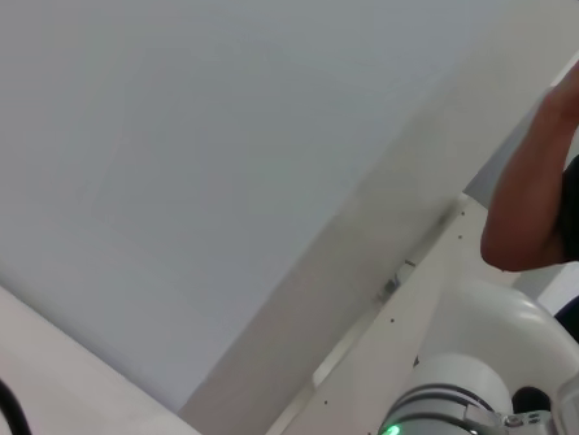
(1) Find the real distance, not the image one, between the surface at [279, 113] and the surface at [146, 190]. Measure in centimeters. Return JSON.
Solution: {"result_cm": 13.6}
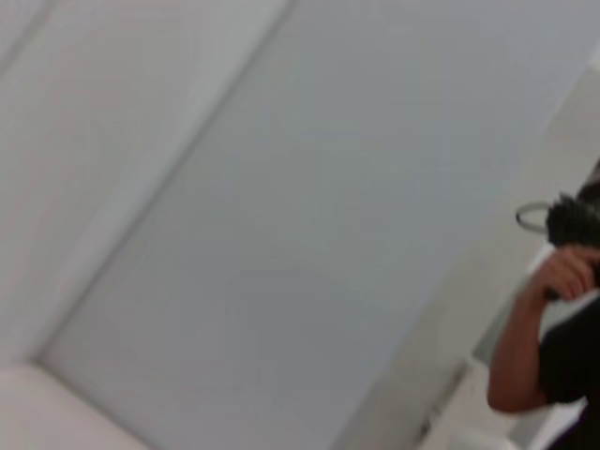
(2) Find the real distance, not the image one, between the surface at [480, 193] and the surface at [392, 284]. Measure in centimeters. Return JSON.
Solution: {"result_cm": 16.9}
